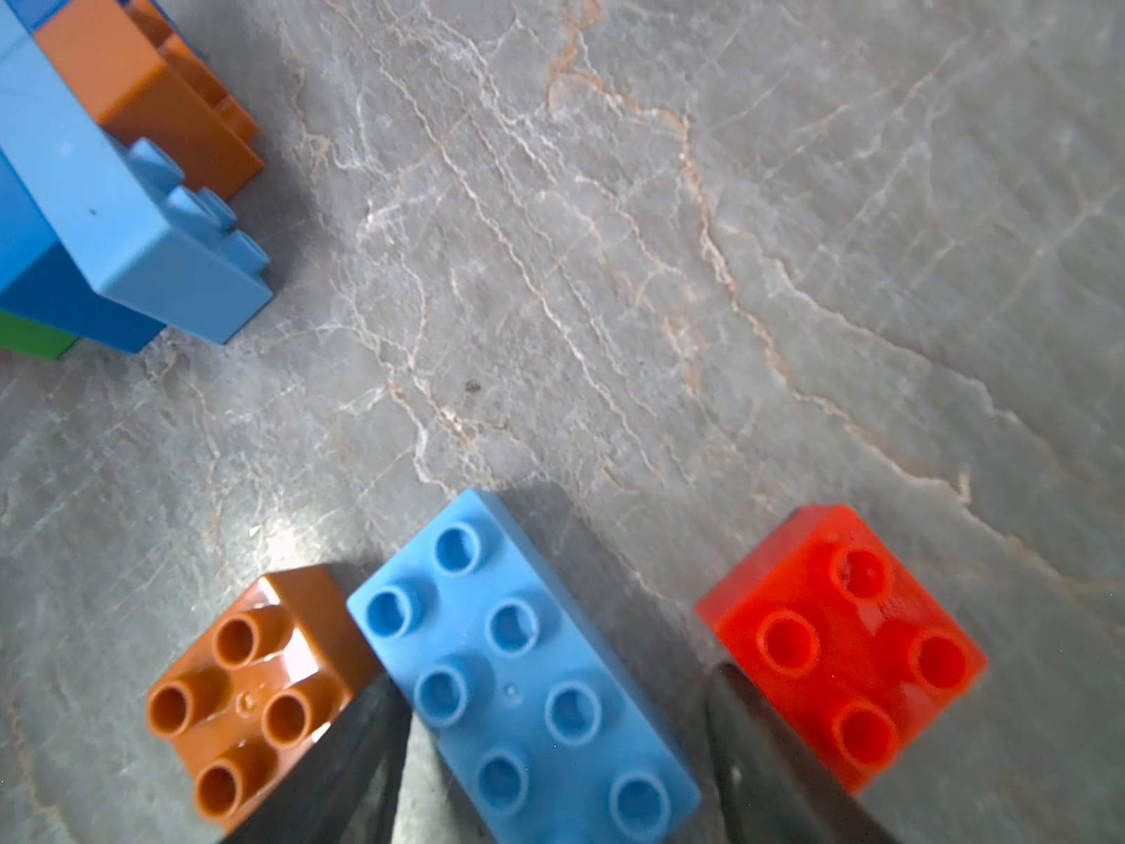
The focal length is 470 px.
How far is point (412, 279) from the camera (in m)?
0.121
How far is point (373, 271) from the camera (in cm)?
12.3
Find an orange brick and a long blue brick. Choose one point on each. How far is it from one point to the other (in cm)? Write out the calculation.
Orange brick: at (251, 695), depth ≈ 9.0 cm
Long blue brick: at (152, 241), depth ≈ 9.4 cm
Offset across the image ≈ 8.5 cm
Depth offset = 9.4 - 9.0 = 0.4 cm
Straight-line distance = sqrt(offset across the image^2 + depth offset^2) = sqrt(8.5^2 + 0.4^2) = 8.5 cm
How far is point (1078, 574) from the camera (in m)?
0.094
